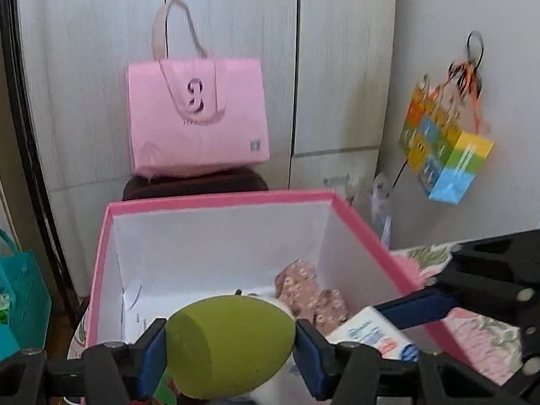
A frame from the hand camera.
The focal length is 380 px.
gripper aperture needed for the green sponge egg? About 0.045 metres.
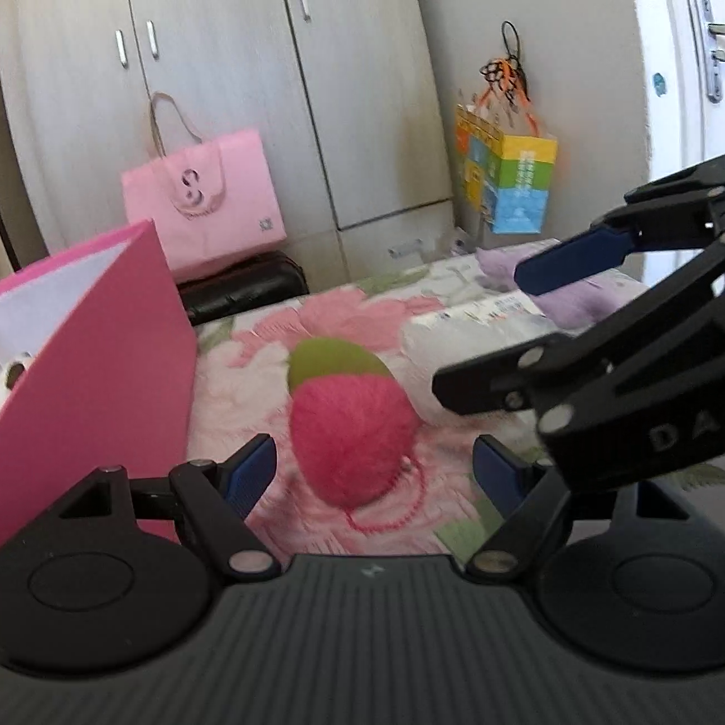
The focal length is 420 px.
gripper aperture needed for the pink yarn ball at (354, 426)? About 0.054 metres.
